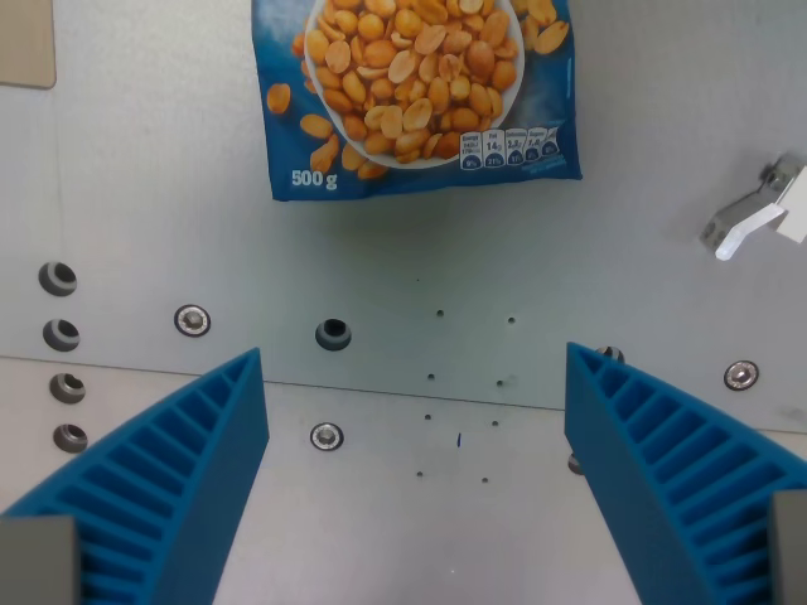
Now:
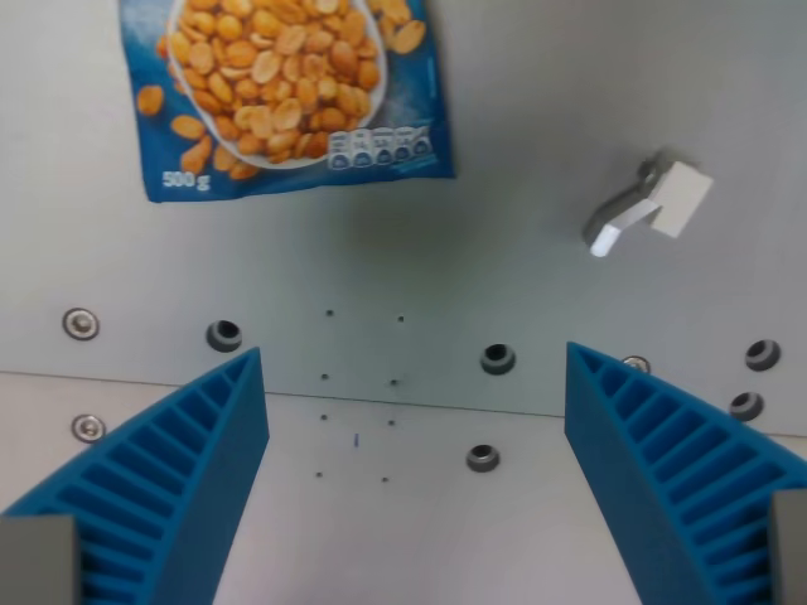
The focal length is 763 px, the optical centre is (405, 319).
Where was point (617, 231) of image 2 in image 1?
[741, 236]
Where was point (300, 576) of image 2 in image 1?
[392, 575]
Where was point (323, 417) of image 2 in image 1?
[427, 417]
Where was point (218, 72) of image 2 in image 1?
[354, 71]
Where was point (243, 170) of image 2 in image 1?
[371, 170]
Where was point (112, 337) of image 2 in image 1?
[221, 334]
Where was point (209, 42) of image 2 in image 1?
[349, 41]
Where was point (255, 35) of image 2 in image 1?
[395, 35]
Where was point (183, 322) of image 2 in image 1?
[293, 320]
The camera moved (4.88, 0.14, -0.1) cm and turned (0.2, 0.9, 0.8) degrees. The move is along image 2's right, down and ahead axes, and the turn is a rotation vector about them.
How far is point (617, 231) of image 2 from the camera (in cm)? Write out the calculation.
Same point in image 1: (741, 236)
Lens distortion: small
Corrected for the turn = (741, 236) rotated by (-0.2, -0.9, -0.8) degrees = (726, 235)
Shift in x = 726 - 617 = 109 px
Pixels from centre = 726 - 405 = 321 px
Depth = (focal length * move right - pixels from centre * move ahead) / shift = (763 * 4.88 - 321 * (-0.1)) / 109 = (3723.44 - (-32.1)) / 109 = 3755.54 / 109 = 34.5 cm
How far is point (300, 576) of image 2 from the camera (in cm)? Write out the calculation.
Same point in image 1: (392, 575)
Lens distortion: small
Corrected for the turn = (392, 575) rotated by (-0.2, -0.9, -0.8) degrees = (384, 578)
Shift in x = 384 - 300 = 84 px
Pixels from centre = 384 - 405 = -21 px
Depth = (focal length * move right - pixels from centre * move ahead) / shift = (763 * 4.88 - (-21) * (-0.1)) / 84 = (3723.44 - 2.1) / 84 = 3721.34 / 84 = 44.3 cm
